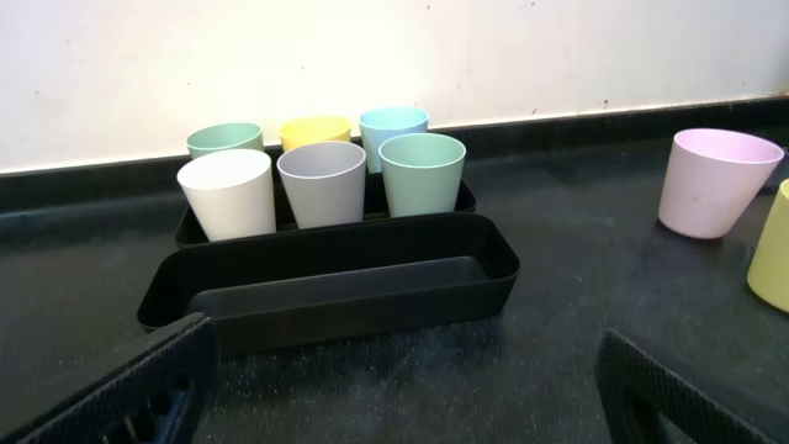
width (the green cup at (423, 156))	6.6cm.
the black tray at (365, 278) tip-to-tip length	26.2cm.
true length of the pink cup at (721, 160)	9.8cm.
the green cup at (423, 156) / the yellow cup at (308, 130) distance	13.4cm.
